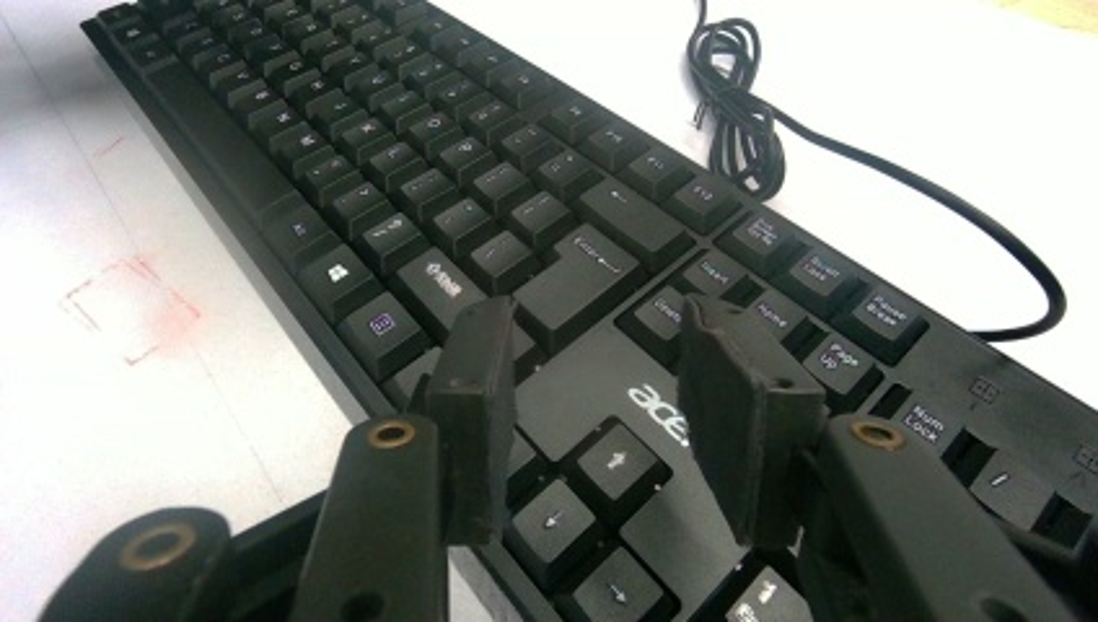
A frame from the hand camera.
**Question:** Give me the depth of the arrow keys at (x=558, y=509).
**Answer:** 11.9 centimeters.

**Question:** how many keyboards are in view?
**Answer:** There is one keyboard in view.

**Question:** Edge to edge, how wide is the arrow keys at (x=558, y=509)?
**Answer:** Looks like 1.7 centimeters.

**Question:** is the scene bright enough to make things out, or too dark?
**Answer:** It's bright enough, with the pale background close to washed out.

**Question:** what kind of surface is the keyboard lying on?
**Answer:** A flat white surface with faint reddish marks

